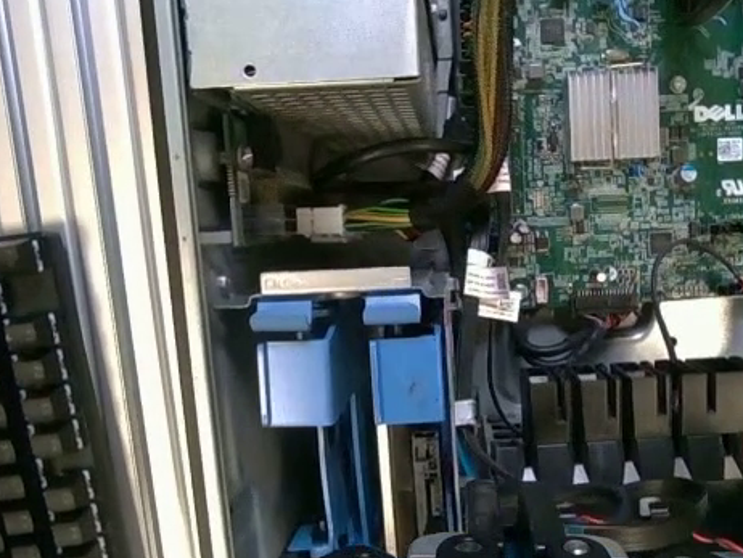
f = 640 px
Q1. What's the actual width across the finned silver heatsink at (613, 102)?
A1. about 4.3 cm

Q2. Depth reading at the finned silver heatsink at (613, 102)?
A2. about 30.7 cm

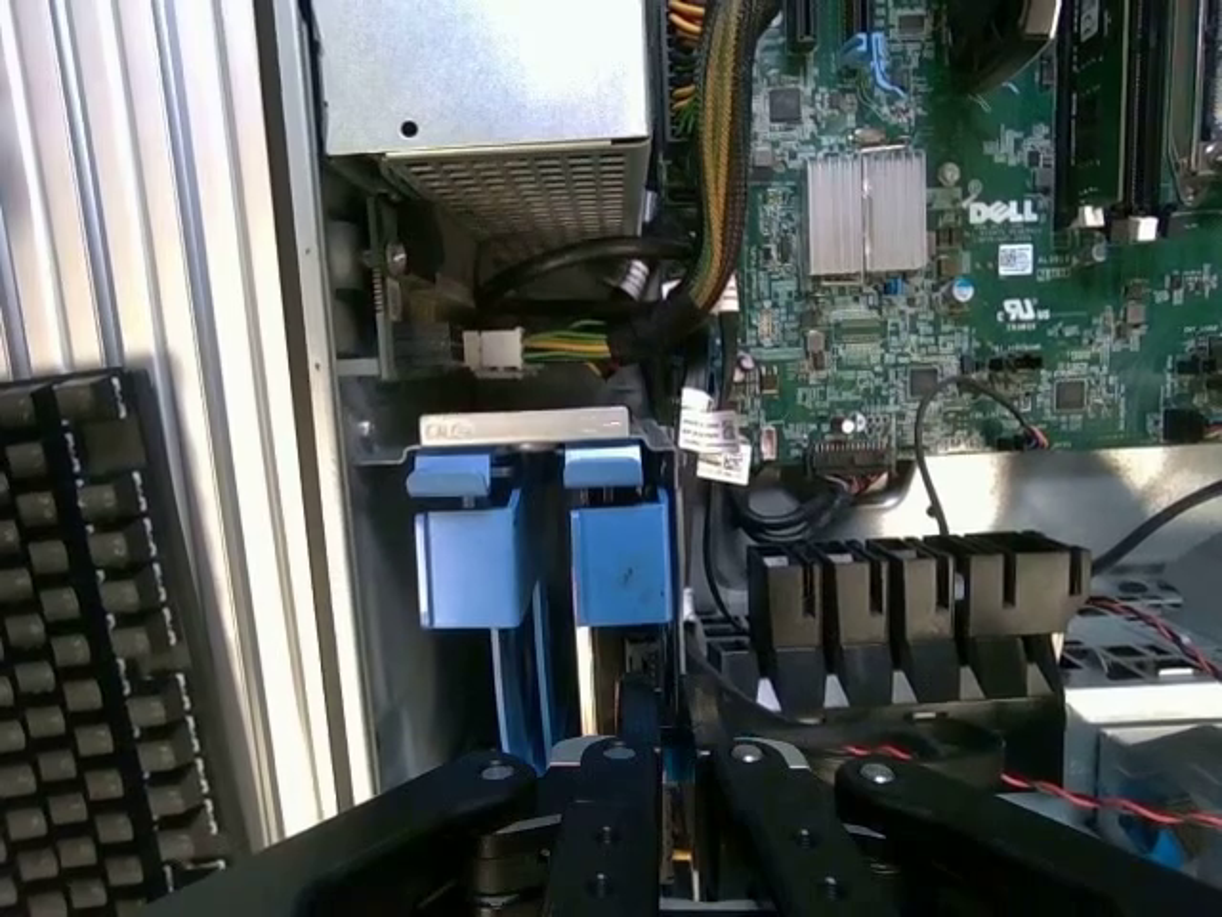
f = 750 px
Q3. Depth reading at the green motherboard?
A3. about 29.1 cm

